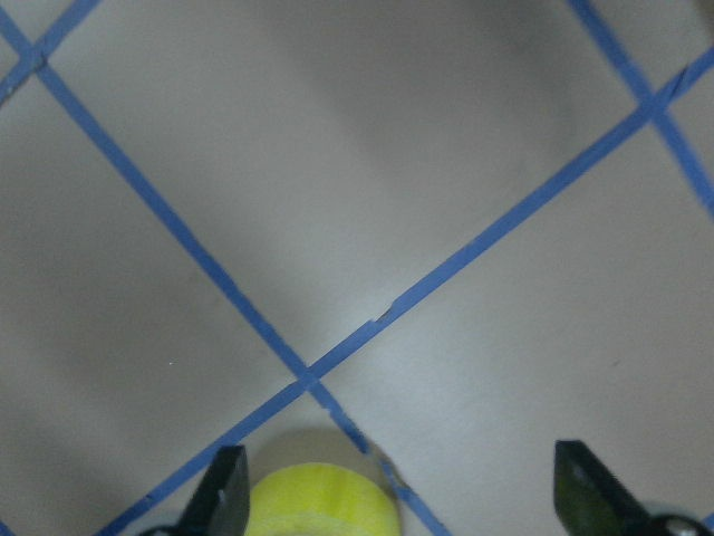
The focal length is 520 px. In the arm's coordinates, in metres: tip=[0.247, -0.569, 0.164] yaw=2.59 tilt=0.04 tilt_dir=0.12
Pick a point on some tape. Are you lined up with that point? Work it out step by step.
Tape: at (308, 499)
Spot straight below the gripper: (389, 333)
Error right in the image ≈ -0.048 m
Error up in the image ≈ -0.088 m
Image right, in the arm's axes = (cos(yaw), sin(yaw)) = (cos(2.59), sin(2.59)) = (-0.852, 0.524)
Image up, in the arm's axes = (-sin(yaw), cos(yaw)) = (-0.524, -0.852)
Move = error right × image right + error up × image up = -0.048 × (-0.852, 0.524) + (-0.088) × (-0.524, -0.852) = (0.087, 0.050) m
New position = tip + move = (0.247, -0.569) + (0.087, 0.050) = (0.334, -0.519) m
Length of the move = √(0.087² + 0.050²) = 0.100 m
Lined up (within 0.02 m)? 0.100 ≥ 0.02, so no
